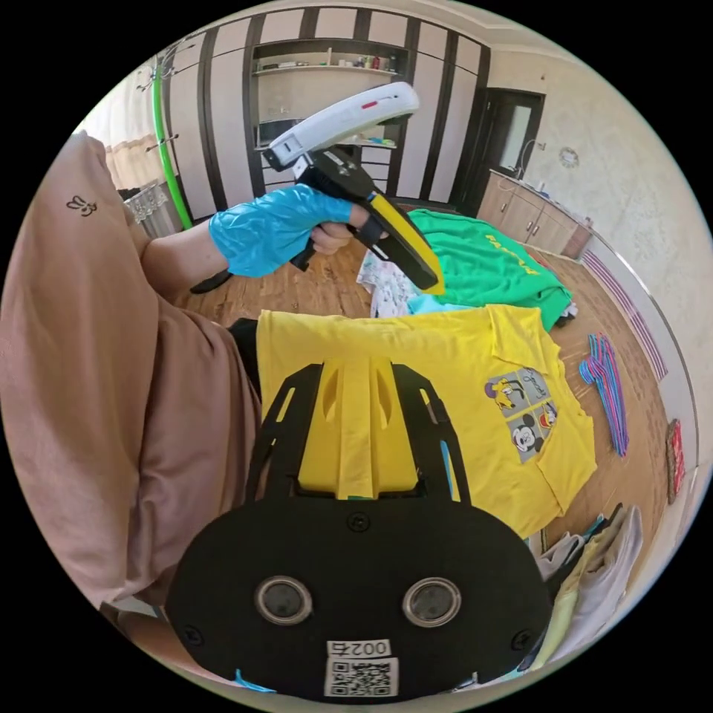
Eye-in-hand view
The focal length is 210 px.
The point at (234, 194) is how far from the camera?
Roughly 1.69m.

Farther one, the point at (417, 445) or the point at (405, 205)?
The point at (405, 205).

Does the gap between the lens and the point at (330, 287) exceed 0.6m? Yes or no?
Yes.

State how much farther from the camera the point at (471, 202) is than the point at (497, 360).
Roughly 1.71m.

The point at (193, 296) — depth?
Roughly 1.25m.

Compute the norm of the vector from the point at (497, 360) to the point at (234, 194).
Roughly 2.93m.

Next, the distance between the point at (193, 296) and the point at (471, 202).
Roughly 3.38m.

